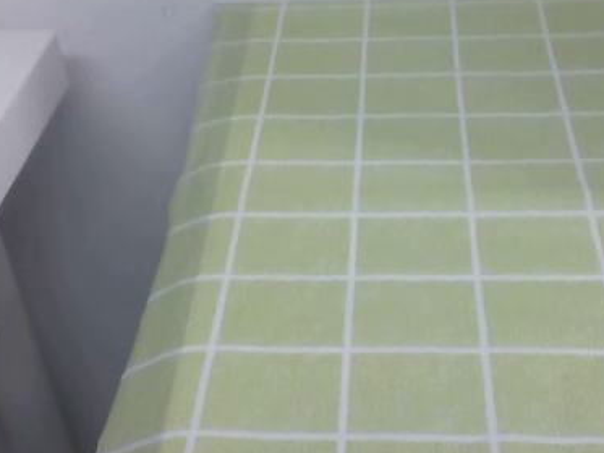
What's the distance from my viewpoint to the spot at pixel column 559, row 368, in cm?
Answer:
33.7 cm.
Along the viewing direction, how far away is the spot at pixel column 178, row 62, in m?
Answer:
0.621 m.
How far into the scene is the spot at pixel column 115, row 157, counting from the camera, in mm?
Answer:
Looks like 665 mm.
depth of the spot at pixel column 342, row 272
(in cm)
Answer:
Roughly 38.9 cm.
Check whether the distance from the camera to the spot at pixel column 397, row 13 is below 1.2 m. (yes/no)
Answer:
yes
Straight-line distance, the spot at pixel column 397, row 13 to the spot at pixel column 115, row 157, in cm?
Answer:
Around 21.4 cm, point to point.
